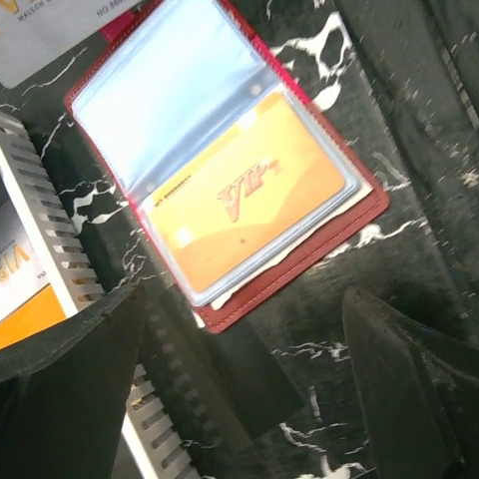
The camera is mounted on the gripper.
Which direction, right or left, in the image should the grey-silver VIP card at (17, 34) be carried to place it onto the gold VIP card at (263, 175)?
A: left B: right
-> B
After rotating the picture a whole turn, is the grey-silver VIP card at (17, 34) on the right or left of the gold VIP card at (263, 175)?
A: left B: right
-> A
